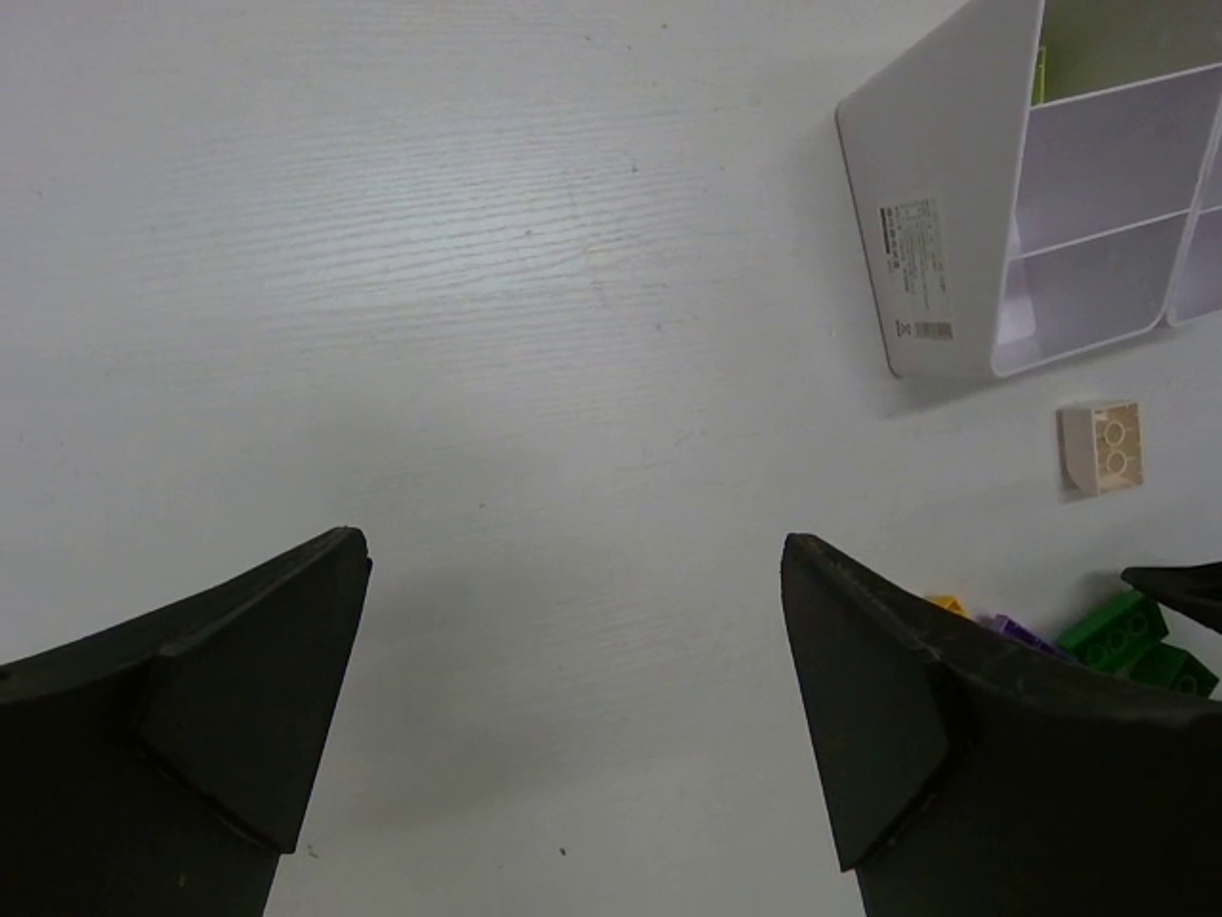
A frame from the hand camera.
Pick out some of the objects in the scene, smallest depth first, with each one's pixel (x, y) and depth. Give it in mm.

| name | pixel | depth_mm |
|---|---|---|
| green toy block | [1039, 94] | 348 |
| white plastic organizer | [1035, 184] | 348 |
| beige toy block | [1102, 444] | 398 |

